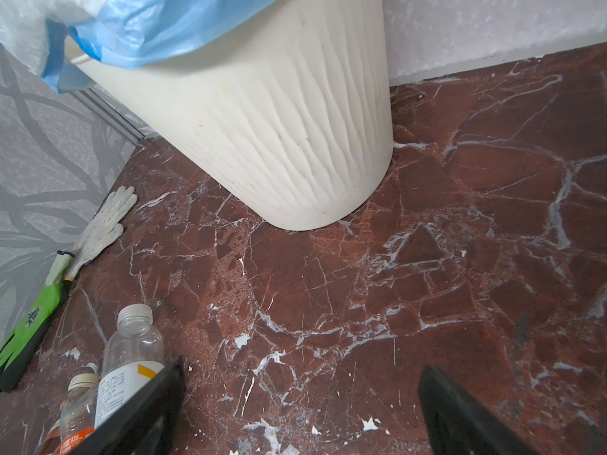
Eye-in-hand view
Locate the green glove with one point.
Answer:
29,327
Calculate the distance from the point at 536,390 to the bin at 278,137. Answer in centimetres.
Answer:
I get 25.4 cm.
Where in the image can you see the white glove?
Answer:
104,229
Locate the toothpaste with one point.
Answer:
I'd need a view that shows the toothpaste, and this one doesn't.
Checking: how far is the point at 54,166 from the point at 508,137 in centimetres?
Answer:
That's roughly 87.8 cm.
